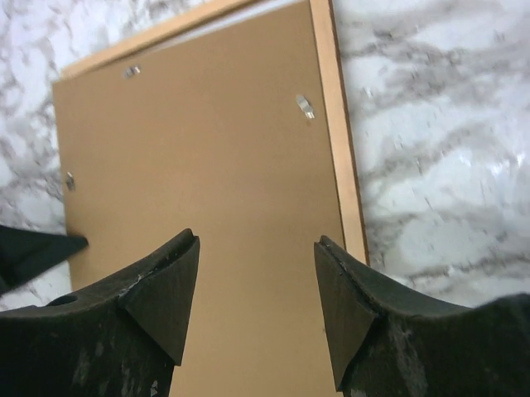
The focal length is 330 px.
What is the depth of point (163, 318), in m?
0.10
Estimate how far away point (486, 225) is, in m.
0.25
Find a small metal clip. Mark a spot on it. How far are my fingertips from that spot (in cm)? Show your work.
Where the fingertips would meet: pixel (254, 243), depth ≈ 14.9 cm
Small metal clip: pixel (302, 102), depth ≈ 28.6 cm
Ahead = object depth - fingertip depth = 28.6 - 14.9 = 13.7 cm
Right of the fingertips ≈ 3.7 cm
Down from the fingertips ≈ -10.6 cm
Distance = sqrt(ahead^2 + right^2 + down^2) = sqrt(13.7^2 + 3.7^2 + (-10.6)^2) = 17.7 cm
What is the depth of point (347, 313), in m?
0.09
